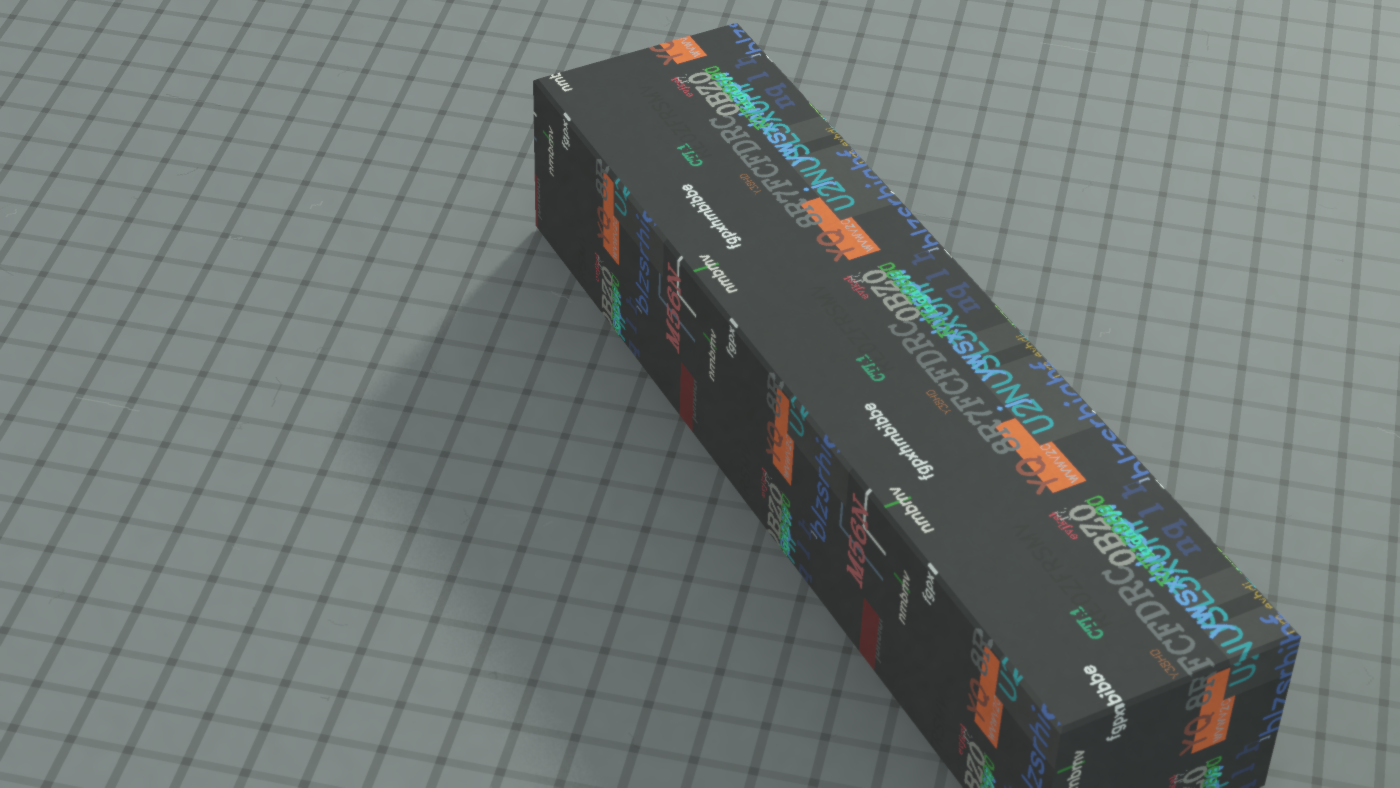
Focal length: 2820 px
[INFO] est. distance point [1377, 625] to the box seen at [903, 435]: 10.1 cm
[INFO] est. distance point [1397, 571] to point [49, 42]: 33.3 cm
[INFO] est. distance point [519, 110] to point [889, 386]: 16.2 cm
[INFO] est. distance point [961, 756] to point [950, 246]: 15.3 cm
